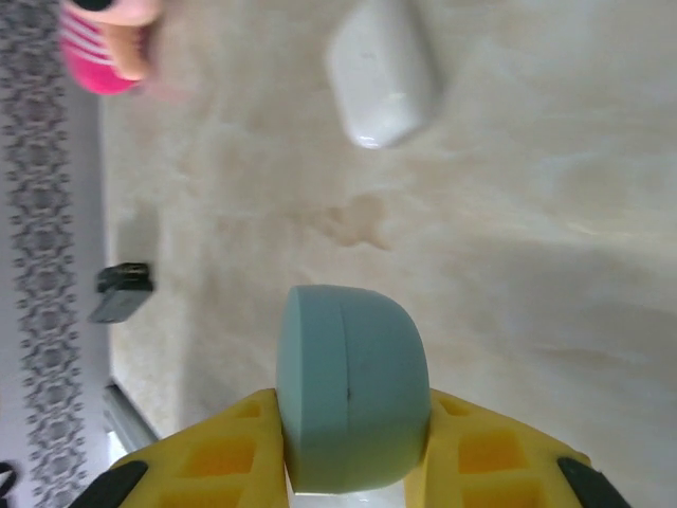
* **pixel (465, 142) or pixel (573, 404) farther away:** Pixel (465, 142)
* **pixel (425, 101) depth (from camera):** 165 millimetres
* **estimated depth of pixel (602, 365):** 132 millimetres
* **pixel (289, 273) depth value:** 259 millimetres
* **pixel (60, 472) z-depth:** 649 millimetres
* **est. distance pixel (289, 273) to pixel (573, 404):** 168 millimetres
